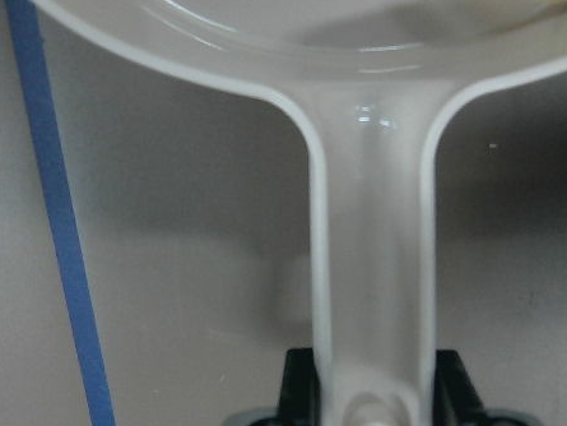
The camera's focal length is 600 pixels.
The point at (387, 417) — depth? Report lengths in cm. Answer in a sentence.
From the lens, the point at (387, 417) is about 15.3 centimetres away.
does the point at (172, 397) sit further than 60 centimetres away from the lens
No.
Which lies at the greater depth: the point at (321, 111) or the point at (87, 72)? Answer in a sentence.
Of the point at (321, 111) and the point at (87, 72), the one with the larger depth is the point at (87, 72).
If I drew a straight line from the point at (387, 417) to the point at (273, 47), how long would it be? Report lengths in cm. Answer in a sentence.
The vector from the point at (387, 417) to the point at (273, 47) has a length of 12.1 centimetres.
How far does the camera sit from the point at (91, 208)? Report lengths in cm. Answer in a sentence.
Relative to the camera, the point at (91, 208) sits at a depth of 22.5 centimetres.
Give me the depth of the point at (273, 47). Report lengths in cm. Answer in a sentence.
The depth at the point at (273, 47) is 19.9 centimetres.
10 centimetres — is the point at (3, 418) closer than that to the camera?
No.
